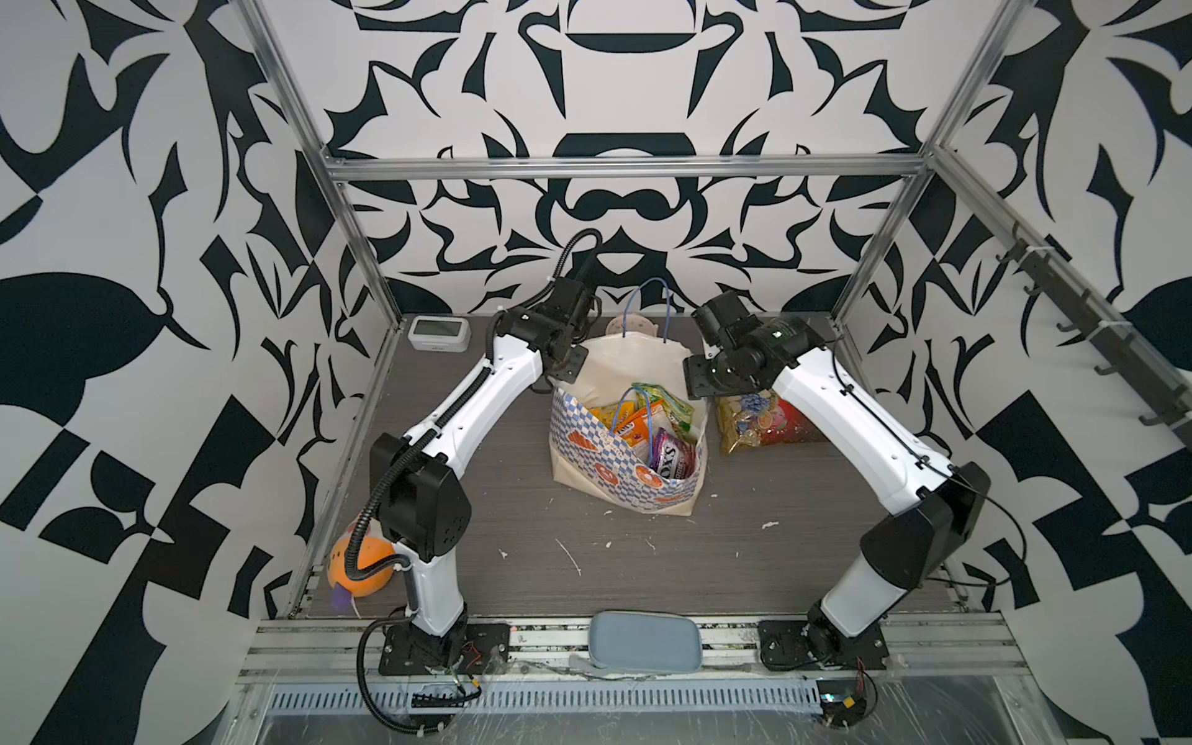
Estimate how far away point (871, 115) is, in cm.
89.7
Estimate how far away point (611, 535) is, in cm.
87.8
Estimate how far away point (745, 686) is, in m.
0.72
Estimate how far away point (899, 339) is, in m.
1.05
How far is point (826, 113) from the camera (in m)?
0.89
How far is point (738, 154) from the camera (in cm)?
95.4
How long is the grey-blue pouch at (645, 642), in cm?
18.3
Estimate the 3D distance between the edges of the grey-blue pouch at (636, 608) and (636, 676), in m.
0.09
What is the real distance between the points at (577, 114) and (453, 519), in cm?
75.2
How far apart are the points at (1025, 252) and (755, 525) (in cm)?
60.7
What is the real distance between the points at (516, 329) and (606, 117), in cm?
53.0
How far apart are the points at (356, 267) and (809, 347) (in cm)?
102.4
